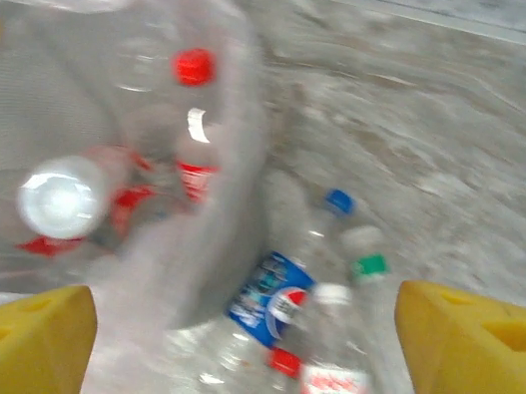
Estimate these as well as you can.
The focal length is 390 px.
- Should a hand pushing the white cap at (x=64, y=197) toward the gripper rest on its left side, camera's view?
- yes
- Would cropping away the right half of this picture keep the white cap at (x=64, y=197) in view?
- yes
